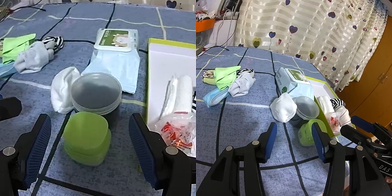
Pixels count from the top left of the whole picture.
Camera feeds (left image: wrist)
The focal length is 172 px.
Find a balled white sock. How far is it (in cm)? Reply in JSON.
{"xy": [63, 89], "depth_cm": 23.3}
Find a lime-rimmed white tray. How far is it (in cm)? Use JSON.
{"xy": [178, 55], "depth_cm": 36.3}
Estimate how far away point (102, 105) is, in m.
0.215
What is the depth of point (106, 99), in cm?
22.4
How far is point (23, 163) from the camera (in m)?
0.069
